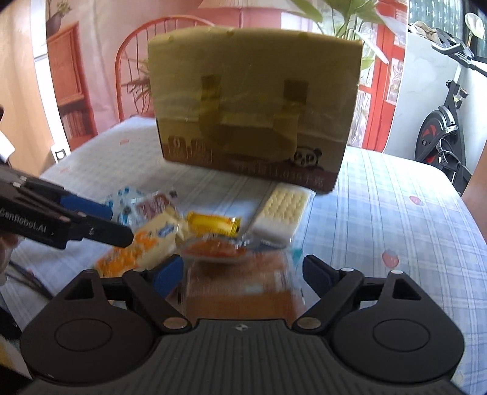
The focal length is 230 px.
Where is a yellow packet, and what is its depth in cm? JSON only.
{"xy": [213, 226], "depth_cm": 24.6}
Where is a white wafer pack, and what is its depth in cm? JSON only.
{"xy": [283, 210], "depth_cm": 25.7}
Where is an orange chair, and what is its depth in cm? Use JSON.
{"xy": [128, 61], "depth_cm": 53.4}
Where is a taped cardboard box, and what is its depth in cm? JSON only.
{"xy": [253, 115], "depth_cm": 27.3}
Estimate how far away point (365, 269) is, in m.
0.207
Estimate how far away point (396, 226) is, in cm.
25.2
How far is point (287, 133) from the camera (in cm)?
27.5
